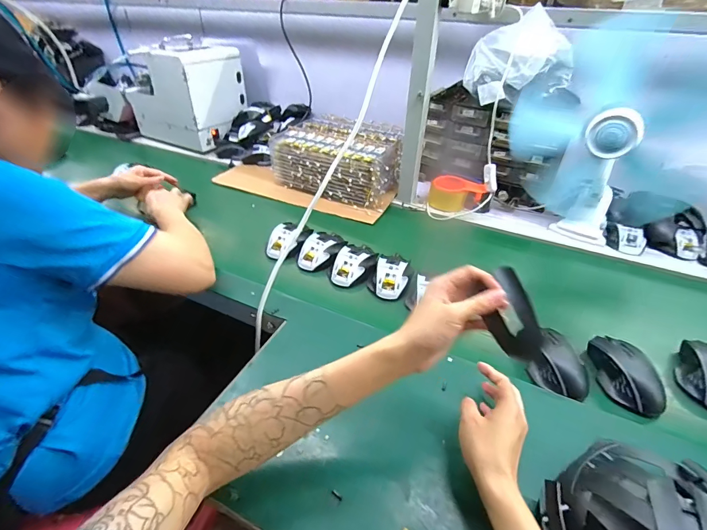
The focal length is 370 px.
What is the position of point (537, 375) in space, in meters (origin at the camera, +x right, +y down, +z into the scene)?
(0.257, 0.155, 0.509)

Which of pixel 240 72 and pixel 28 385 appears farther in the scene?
pixel 240 72

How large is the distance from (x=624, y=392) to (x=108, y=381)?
77.7 centimetres

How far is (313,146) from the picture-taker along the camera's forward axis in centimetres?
88.8

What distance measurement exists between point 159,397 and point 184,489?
1.378ft

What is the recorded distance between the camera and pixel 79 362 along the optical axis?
56.5 centimetres

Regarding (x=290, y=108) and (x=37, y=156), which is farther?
(x=290, y=108)

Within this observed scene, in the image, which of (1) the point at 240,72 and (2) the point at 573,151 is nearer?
(2) the point at 573,151

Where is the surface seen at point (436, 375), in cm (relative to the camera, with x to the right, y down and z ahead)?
(11.5, 15.4, 50.8)

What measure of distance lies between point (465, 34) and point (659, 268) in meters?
0.69

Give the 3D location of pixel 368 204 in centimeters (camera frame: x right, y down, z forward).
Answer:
(3.5, -14.4, 87.1)

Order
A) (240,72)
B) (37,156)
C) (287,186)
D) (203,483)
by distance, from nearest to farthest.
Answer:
(203,483), (37,156), (287,186), (240,72)

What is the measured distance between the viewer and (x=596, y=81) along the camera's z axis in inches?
33.02

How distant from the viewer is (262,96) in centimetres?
119.4

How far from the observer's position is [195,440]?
1.126 ft

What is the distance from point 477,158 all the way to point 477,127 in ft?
0.24

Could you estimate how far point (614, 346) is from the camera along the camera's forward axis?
0.53 metres

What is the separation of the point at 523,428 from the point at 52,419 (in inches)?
24.55

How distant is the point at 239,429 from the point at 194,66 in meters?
1.02

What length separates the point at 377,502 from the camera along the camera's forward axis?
38.4 cm

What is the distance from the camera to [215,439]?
340 millimetres

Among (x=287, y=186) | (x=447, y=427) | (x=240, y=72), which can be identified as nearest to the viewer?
(x=447, y=427)

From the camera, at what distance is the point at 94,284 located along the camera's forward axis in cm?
48.9
